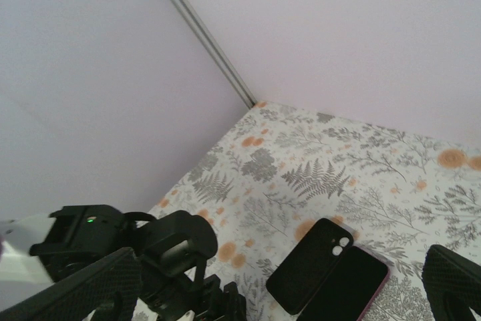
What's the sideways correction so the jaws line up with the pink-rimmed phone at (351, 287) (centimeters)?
About 9.4 cm right, I think.
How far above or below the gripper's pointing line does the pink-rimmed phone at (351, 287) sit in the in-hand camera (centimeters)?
Should be 25.4 cm down.
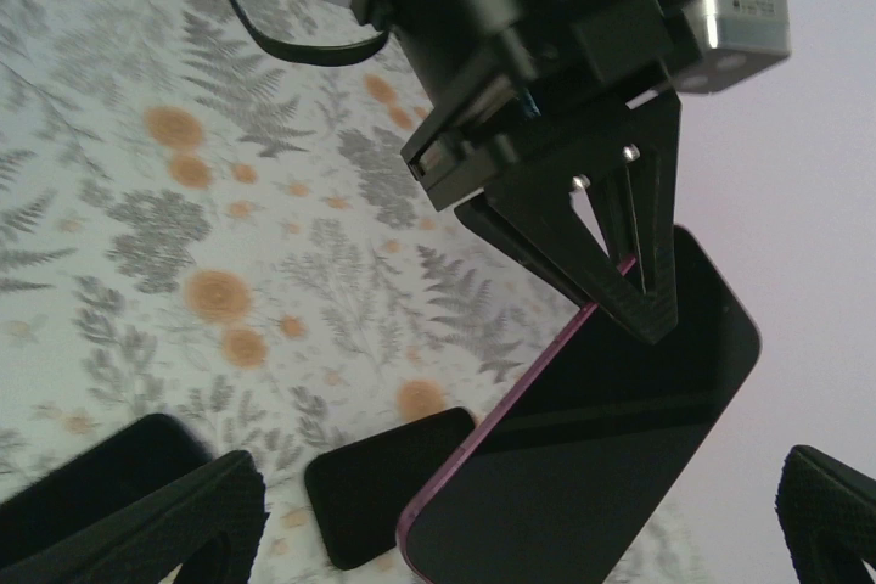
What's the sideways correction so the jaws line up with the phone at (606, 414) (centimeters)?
About 2.7 cm right, I think.
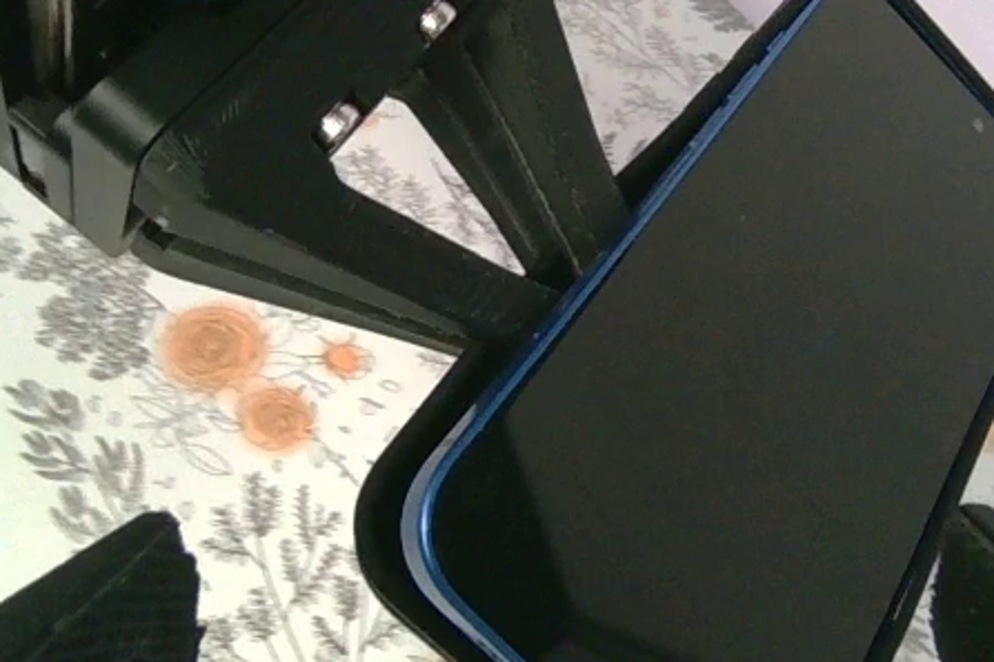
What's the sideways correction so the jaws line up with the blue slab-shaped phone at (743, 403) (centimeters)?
About 2.5 cm right, I think.
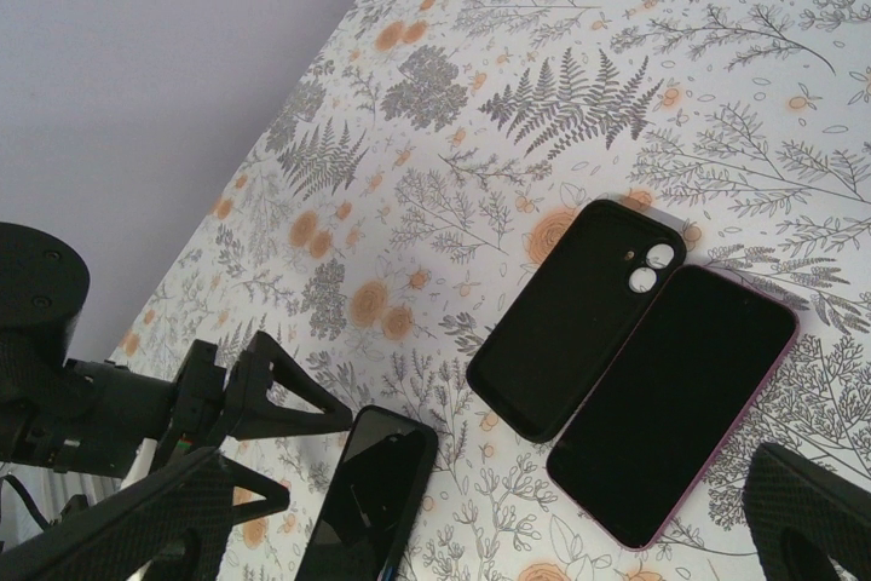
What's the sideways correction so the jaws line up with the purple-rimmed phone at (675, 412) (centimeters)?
About 9.4 cm right, I think.
